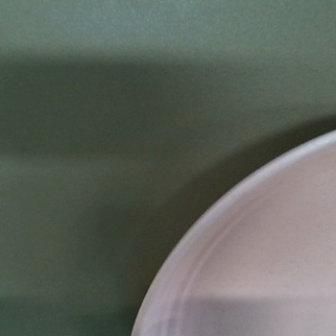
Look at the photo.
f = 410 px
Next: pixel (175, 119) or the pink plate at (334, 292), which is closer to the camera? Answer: It's pixel (175, 119).
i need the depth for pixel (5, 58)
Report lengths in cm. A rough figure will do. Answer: About 13cm from the camera.
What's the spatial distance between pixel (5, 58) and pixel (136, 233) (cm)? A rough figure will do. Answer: Straight line: 7cm.
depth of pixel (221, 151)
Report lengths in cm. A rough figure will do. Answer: Roughly 14cm from the viewpoint.
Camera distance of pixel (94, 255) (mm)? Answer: Somewhere near 152mm.
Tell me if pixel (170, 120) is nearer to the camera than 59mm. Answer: No
